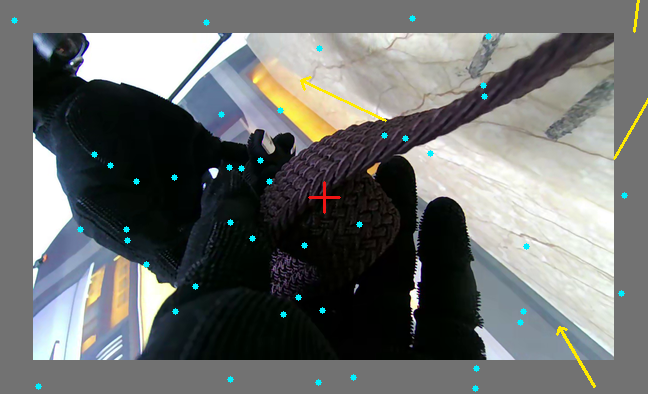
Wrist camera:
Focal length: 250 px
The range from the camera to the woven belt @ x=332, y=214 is 8.8 cm.
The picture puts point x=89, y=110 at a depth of 12.3 cm.
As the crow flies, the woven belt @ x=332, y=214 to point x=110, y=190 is 11.1 cm.
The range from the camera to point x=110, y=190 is 12.0 cm.
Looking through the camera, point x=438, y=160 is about 28.1 cm away.
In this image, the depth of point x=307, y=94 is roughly 58.7 cm.
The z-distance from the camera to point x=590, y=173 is 13.3 cm.
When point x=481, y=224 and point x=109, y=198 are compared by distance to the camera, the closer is point x=109, y=198.
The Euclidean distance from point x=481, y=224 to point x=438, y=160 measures 11.4 cm.
